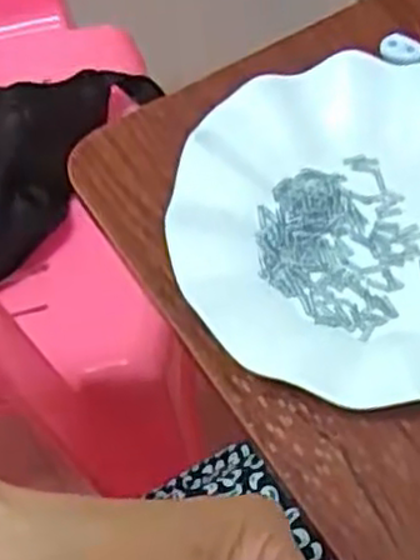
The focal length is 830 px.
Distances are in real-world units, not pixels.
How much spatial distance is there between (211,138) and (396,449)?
6.87 inches

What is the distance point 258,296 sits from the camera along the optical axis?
1.230ft

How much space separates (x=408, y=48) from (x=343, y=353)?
0.194 m

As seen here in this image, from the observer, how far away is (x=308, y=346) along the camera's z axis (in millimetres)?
357

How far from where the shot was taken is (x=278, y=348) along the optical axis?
1.153 ft

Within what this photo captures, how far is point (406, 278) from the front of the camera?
38.0 cm

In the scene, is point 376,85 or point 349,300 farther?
point 376,85

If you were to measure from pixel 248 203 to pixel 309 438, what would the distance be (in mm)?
119

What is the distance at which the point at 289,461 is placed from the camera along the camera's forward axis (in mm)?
339

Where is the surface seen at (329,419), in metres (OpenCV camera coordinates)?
(0.051, 0.060, 0.350)

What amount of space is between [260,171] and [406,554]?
19.6cm

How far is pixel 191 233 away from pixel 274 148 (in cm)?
7.0

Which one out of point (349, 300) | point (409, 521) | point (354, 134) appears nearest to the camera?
point (409, 521)

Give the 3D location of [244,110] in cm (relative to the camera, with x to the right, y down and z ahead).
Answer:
(1.8, -8.2, 42.4)

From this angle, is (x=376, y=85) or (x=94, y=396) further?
(x=94, y=396)

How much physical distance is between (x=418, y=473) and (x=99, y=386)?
31.4 cm

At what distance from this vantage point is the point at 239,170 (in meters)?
0.411

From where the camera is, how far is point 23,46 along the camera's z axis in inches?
32.12

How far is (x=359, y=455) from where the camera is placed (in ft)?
1.122

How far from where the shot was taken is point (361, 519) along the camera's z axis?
326mm

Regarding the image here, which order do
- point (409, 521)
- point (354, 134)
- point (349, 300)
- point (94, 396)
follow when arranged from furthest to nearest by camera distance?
point (94, 396), point (354, 134), point (349, 300), point (409, 521)

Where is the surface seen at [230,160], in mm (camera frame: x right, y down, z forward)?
(11, -56, 412)
